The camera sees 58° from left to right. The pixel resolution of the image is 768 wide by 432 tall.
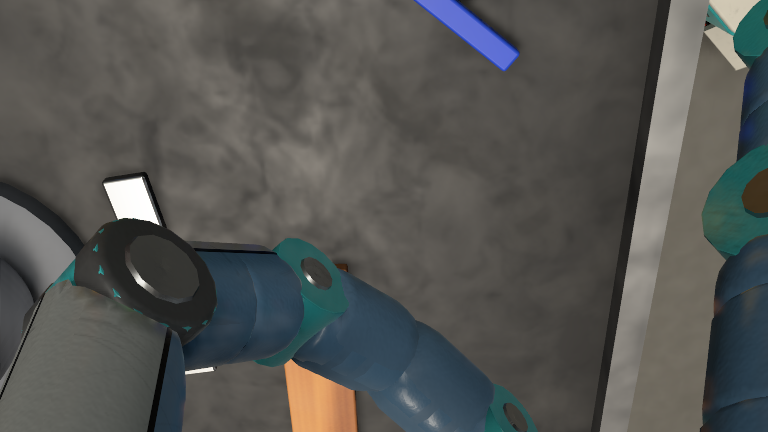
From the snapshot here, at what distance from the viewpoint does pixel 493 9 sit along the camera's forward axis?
383mm

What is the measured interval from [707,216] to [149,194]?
1.335 ft

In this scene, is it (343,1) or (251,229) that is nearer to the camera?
(343,1)

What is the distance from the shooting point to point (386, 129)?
0.418 meters

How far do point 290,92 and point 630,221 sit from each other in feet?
0.737

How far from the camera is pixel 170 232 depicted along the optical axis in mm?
78

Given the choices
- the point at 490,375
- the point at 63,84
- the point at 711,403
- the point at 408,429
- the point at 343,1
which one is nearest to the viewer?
the point at 711,403

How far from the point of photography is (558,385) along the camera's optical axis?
1.687ft

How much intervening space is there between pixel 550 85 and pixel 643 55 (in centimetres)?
5.4

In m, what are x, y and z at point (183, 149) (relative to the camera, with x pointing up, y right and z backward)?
(0.041, -0.124, -0.426)

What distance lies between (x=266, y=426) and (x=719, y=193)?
20.21 inches

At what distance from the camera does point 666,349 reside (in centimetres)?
168.2

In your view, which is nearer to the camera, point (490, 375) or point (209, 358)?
point (209, 358)

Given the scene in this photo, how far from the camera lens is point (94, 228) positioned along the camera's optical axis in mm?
453

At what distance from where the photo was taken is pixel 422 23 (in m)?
0.387

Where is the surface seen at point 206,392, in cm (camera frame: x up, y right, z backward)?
(-13.3, -13.4, -52.1)

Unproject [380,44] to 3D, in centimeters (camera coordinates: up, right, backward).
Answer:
(9.8, -0.2, -39.3)

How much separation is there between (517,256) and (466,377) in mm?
359

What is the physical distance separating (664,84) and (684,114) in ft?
0.075

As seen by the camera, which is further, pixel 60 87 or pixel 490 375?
pixel 490 375

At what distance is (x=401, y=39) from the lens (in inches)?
15.42

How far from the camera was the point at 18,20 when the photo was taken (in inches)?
15.30

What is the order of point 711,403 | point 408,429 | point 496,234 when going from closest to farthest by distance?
point 711,403 < point 408,429 < point 496,234
